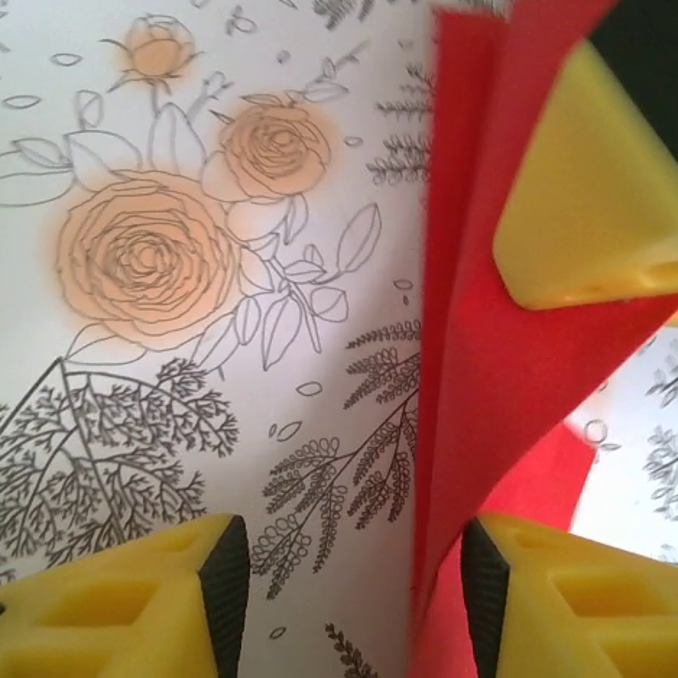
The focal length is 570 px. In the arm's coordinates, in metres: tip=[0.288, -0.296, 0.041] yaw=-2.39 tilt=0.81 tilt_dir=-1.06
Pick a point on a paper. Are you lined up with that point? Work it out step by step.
Paper: at (499, 360)
Spot straight below the gripper: (325, 535)
Gap right in the image: about 0.027 m
Gap up in the image: about 0.031 m
Image right, in the arm's axes = (cos(yaw), sin(yaw)) = (cos(-2.39), sin(-2.39)) = (-0.731, -0.683)
Image up, in the arm's axes = (-sin(yaw), cos(yaw)) = (0.683, -0.731)
Move = gap right * image right + gap up * image up = 0.027 * (-0.731, -0.683) + 0.031 * (0.683, -0.731) = (0.001, -0.041) m
New position = tip + move = (0.288, -0.296) + (0.001, -0.041) = (0.289, -0.337) m
Distance to move = sqrt(0.001^2 + (-0.041)^2) = 0.041 m
Lined up (within 0.02 m)? 0.041 >= 0.02, so no
